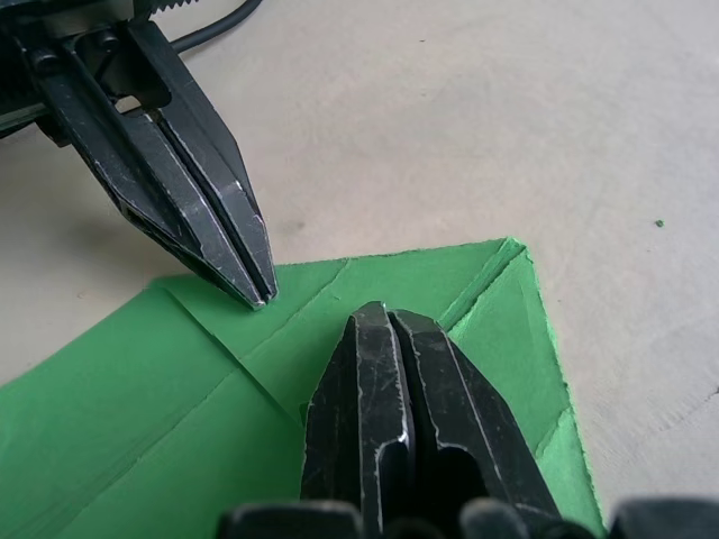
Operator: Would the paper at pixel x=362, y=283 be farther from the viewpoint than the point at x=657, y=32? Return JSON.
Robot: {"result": false}
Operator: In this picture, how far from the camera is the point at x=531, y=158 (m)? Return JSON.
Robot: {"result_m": 0.134}
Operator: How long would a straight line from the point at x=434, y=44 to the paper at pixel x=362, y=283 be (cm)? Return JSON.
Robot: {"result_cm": 11.3}
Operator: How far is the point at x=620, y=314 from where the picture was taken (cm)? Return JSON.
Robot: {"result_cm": 10.3}
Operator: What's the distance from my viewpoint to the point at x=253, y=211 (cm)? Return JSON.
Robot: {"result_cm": 11.0}
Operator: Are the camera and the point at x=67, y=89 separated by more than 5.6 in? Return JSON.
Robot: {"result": false}
